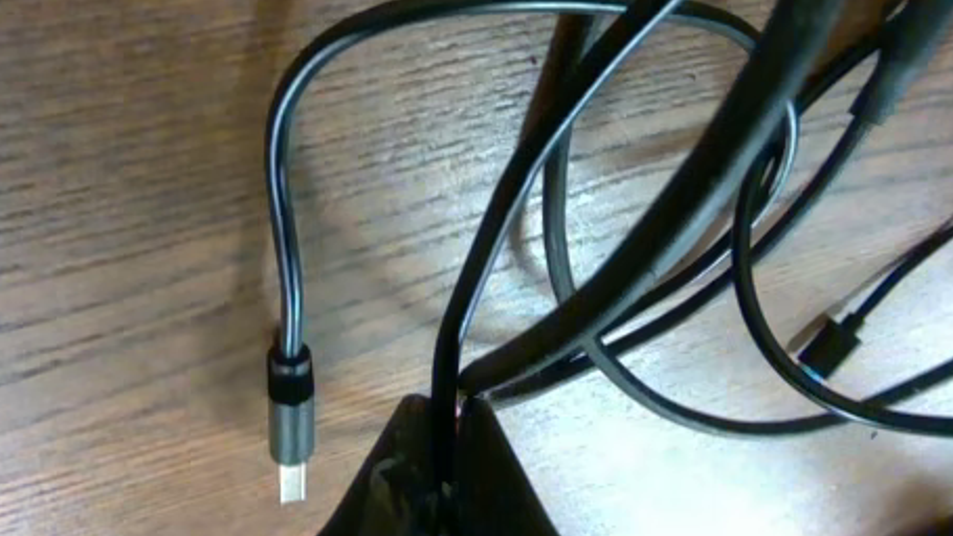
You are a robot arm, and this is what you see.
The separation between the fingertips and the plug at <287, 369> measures 3.8 centimetres.
